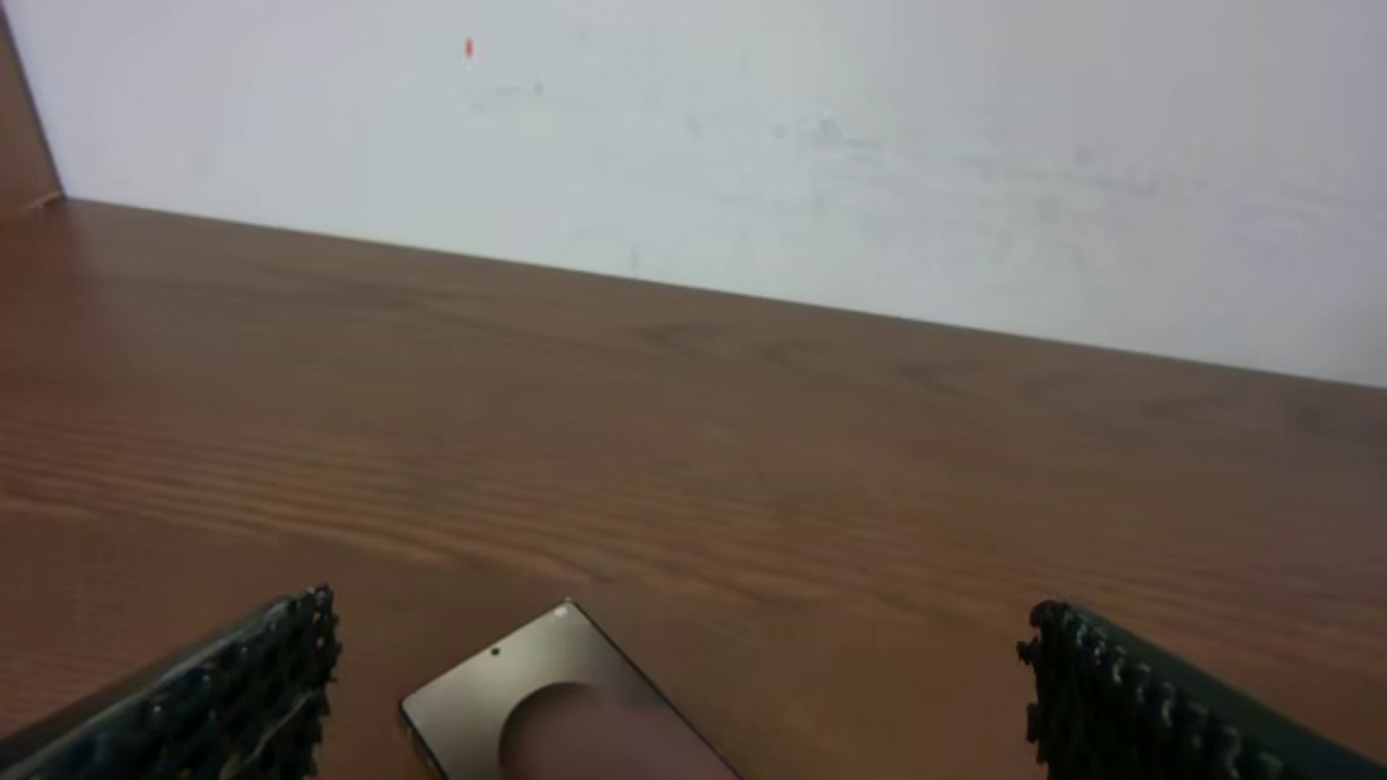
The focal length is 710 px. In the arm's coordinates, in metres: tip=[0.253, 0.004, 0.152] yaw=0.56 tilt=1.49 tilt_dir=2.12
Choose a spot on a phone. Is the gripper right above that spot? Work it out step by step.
Phone: at (547, 711)
Going straight down, the gripper lands: below the image
Offset right in the image ≈ -0.031 m
Offset up in the image ≈ 0.093 m
Image right, in the arm's axes = (cos(yaw), sin(yaw)) = (cos(0.56), sin(0.56)) = (0.847, 0.531)
Image up, in the arm's axes = (-sin(yaw), cos(yaw)) = (-0.531, 0.847)
Move = offset right * image right + offset up * image up = -0.031 * (0.847, 0.531) + 0.093 * (-0.531, 0.847) = (-0.076, 0.062) m
Goal = tip + move = (0.253, 0.004) + (-0.076, 0.062) = (0.177, 0.066) m
Length of the move = sqrt((-0.076)^2 + 0.062^2) = 0.098 m
Lined up (within 0.02 m)? 0.098 >= 0.02, so no
